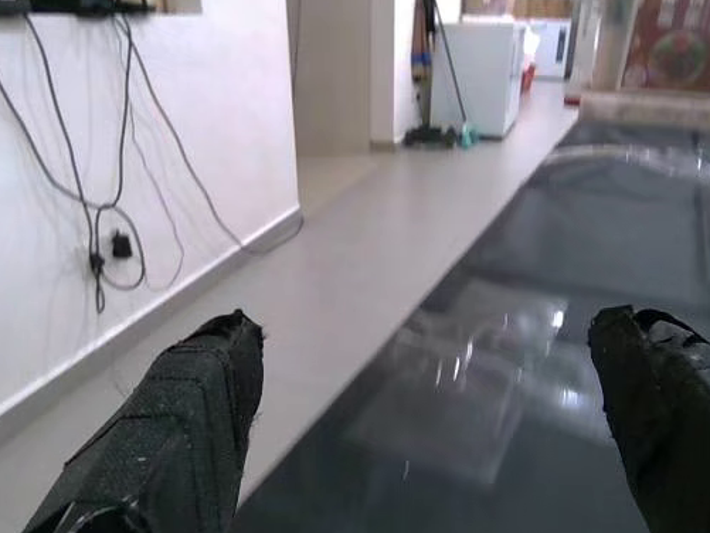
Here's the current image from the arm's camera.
Between the point at (610, 291) and the point at (452, 482), how far is it, in inches? Reply in plain English. -> The point at (452, 482) and the point at (610, 291) are 7.2 in apart.
What depth would a depth sensor at the camera report for the point at (435, 373), in inches? Reply in plain English. -> The point at (435, 373) has a depth from the camera of 9.8 in.
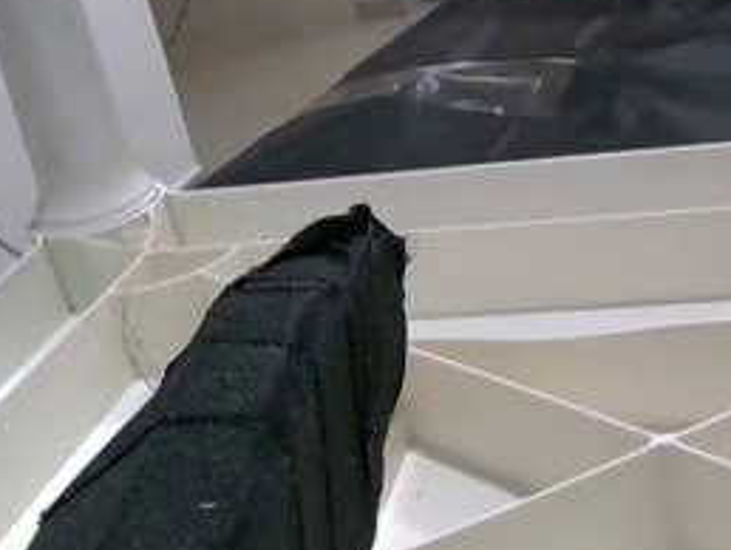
Between the point at (7, 480) and the point at (97, 94), how far is it, in inches? Reply in plain English. -> The point at (97, 94) and the point at (7, 480) are 6.6 in apart.
What depth would a depth sensor at the camera report for the point at (718, 446), in inches? Reply in plain English. -> The point at (718, 446) has a depth from the camera of 10.5 in.
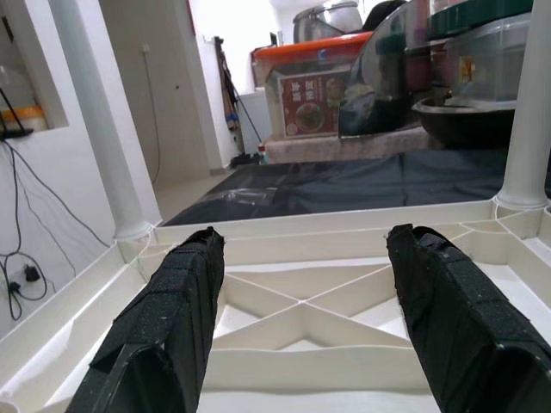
Between the point at (529, 72) and the point at (269, 259), how far is it, in inches? Reply in plain English. -> The point at (269, 259) and the point at (529, 72) are 13.0 in apart.
What depth would a depth sensor at the camera report for the point at (269, 259), in inches? Reply in plain English. -> The point at (269, 259) has a depth from the camera of 15.8 in.
